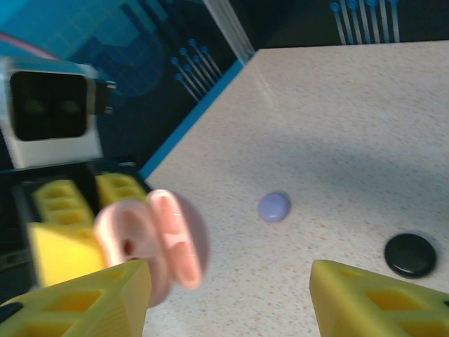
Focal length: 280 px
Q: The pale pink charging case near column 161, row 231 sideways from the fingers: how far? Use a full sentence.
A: The left/right gap between the gripper fingers and the pale pink charging case measures 3.1 cm left.
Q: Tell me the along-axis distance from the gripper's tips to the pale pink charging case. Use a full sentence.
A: Projected onto the approach axis, the distance from the fingertips to the pale pink charging case comes to 3.4 cm.
